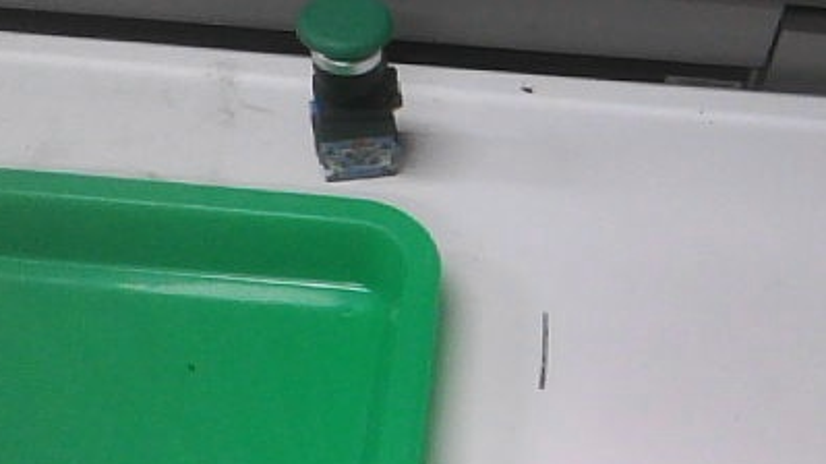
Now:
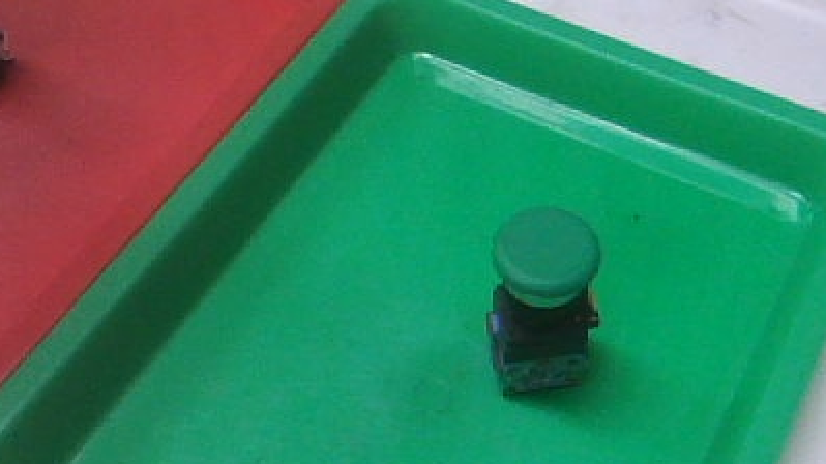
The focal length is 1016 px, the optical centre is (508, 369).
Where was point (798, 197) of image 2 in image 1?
[358, 289]
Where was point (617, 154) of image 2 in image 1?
[154, 301]
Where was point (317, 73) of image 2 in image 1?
out of view
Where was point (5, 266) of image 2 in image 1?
out of view
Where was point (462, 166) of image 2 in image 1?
out of view
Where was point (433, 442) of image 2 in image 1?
out of view
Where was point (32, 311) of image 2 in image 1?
out of view
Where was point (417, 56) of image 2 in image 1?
out of view
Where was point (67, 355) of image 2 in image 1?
out of view
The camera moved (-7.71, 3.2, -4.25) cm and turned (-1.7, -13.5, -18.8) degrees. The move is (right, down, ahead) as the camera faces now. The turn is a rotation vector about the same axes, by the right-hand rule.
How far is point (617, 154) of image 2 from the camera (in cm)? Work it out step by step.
Same point in image 1: (154, 301)
Lens distortion: small
Without the rotation = (154, 301) rotated by (1.7, 13.5, 18.8) degrees = (445, 207)
Parallax in x = 445 − 617 = -172 px
Pixels from centre = 445 − 508 = -63 px
Depth = (focal length × move right − pixels from centre × move ahead) / parallax = (1016 × (-7.71) − (-63) × (-4.25)) / (-172) = (-7833.36 − 267.75) / (-172) = -8101.11 / (-172) = 47.1 cm
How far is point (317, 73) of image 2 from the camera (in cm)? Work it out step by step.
Same point in image 1: out of view, so can't triangulate
Depth by eye ≈ 45.6 cm
